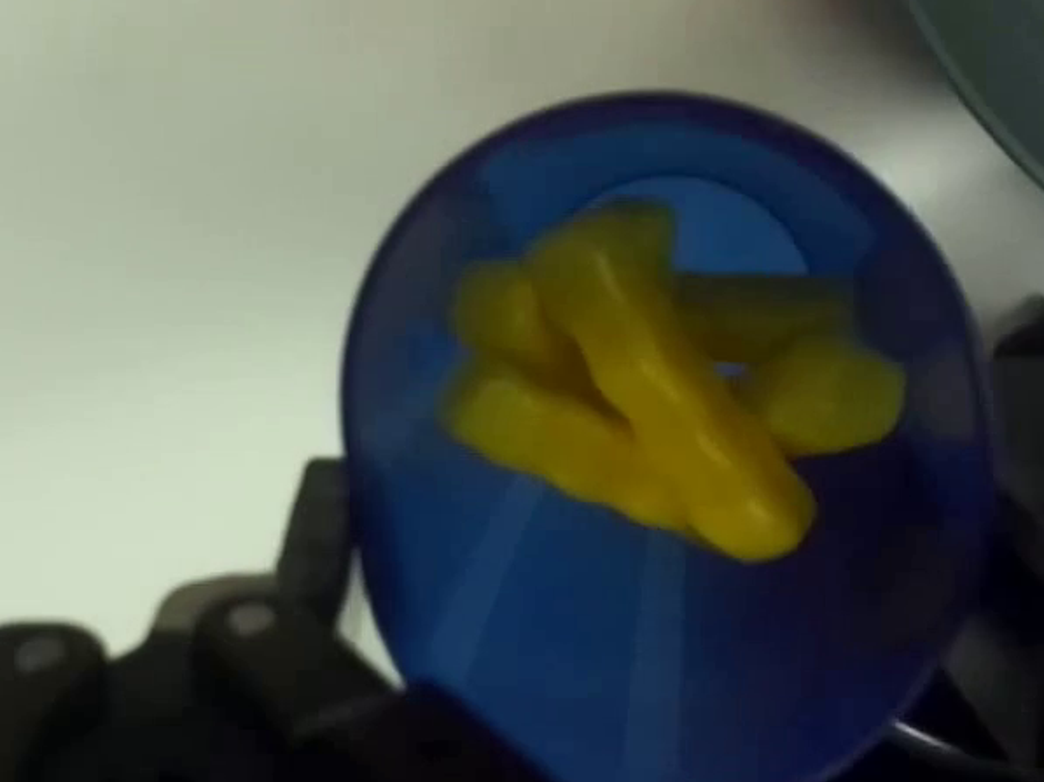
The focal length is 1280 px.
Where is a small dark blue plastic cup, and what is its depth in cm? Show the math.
Location: (693, 677)
Edge pixels: (351, 476), (991, 427)
Span in pixels = sqrt((991 - 351)**2 + (476 - 427)**2) = 642 px
Actual span ~ 7.1 cm
Depth = focal length * actual span / span in pixels = 1280 * 7.1 / 642 = 14.2 cm
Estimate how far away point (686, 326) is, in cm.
15.2
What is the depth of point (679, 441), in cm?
14.3
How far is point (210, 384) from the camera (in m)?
0.30
